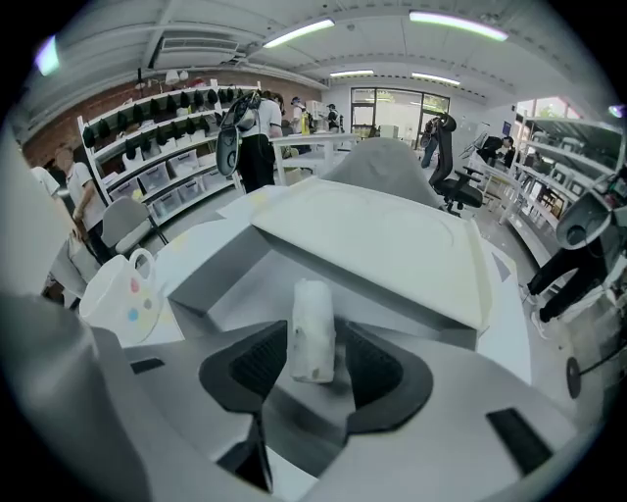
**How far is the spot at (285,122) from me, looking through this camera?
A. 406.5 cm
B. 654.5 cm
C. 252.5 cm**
C

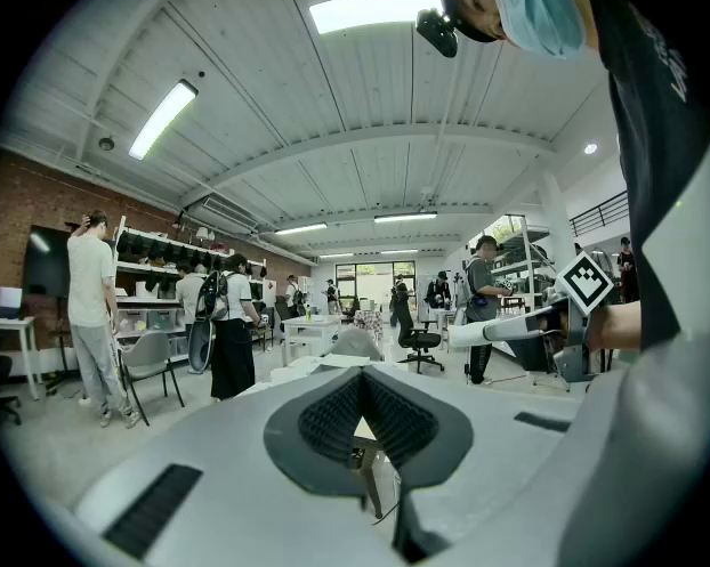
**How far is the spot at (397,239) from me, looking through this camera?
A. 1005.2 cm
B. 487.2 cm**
B

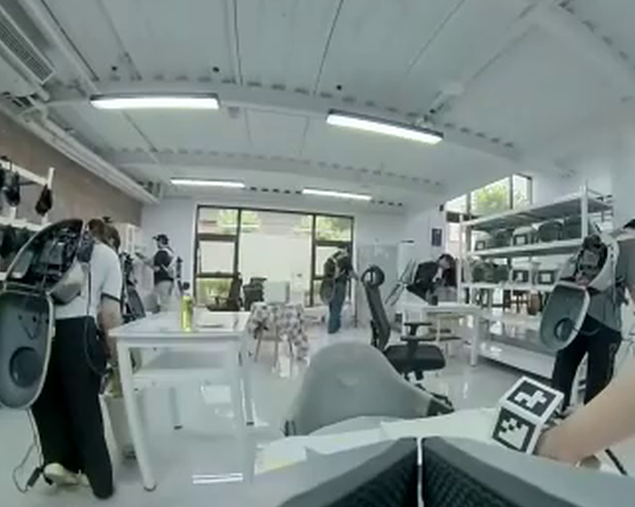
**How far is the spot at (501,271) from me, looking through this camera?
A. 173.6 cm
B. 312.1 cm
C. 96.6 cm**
B

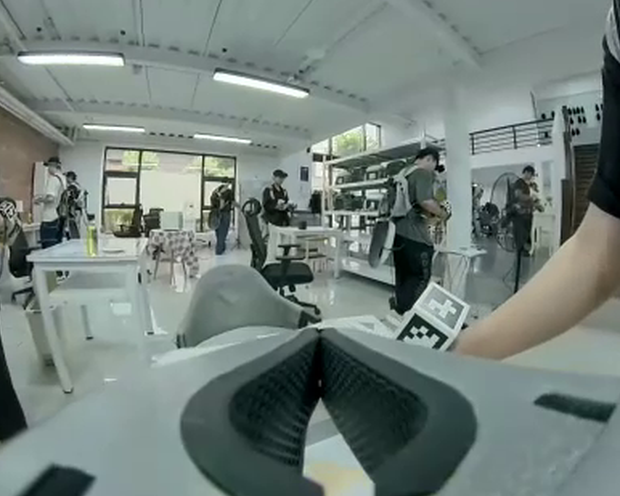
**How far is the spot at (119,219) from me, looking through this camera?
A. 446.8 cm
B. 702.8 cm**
A

